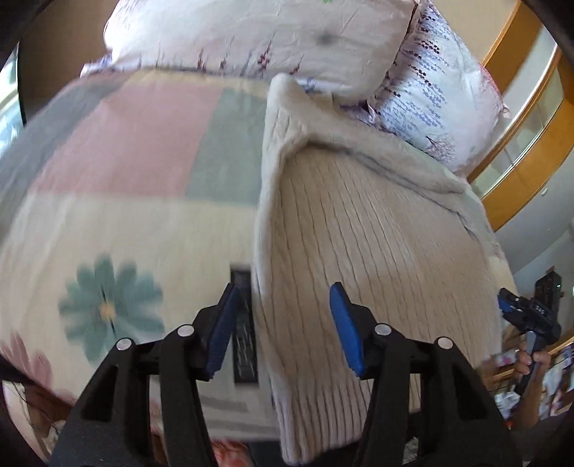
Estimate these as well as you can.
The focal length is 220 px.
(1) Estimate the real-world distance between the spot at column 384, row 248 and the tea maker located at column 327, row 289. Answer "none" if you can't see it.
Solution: none
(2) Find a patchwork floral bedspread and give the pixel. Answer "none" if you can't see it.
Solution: column 118, row 201
